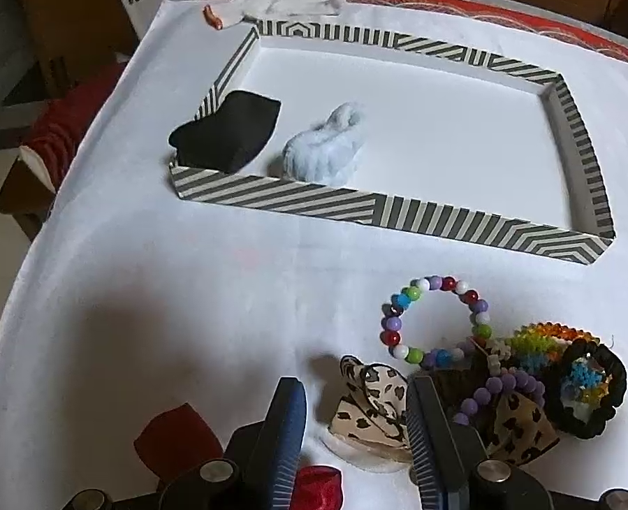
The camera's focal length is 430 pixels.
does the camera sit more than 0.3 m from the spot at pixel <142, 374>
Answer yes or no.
No.

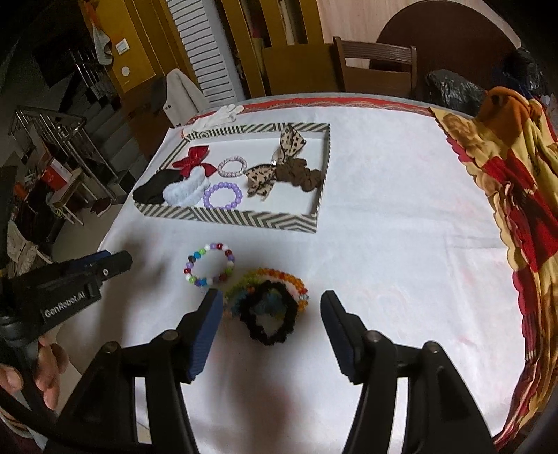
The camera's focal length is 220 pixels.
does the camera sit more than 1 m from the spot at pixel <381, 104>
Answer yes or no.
No.

